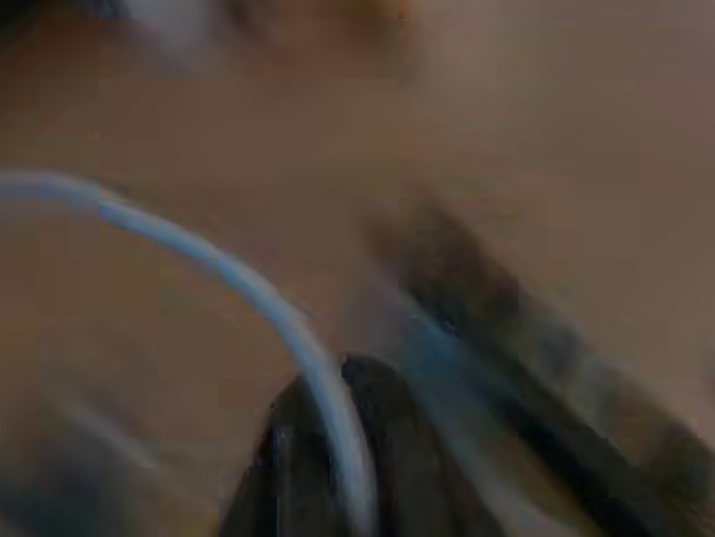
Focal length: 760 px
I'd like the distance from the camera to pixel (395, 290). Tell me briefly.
In this image, the depth of pixel (395, 290) is roughly 29.8 cm.
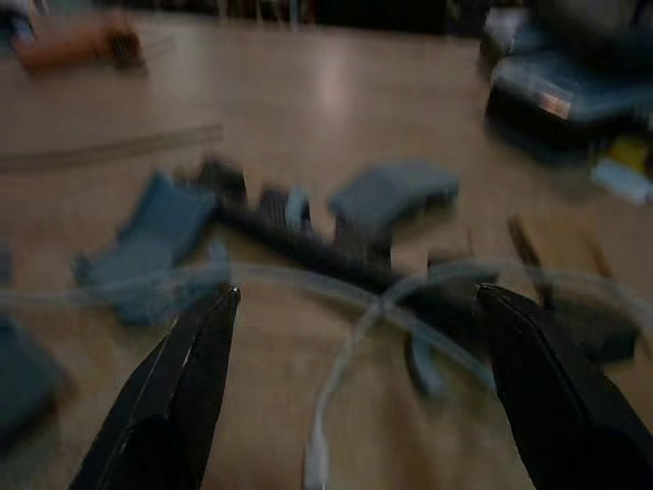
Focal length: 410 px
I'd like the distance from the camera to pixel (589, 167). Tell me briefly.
In this image, the depth of pixel (589, 167) is roughly 27.1 cm.
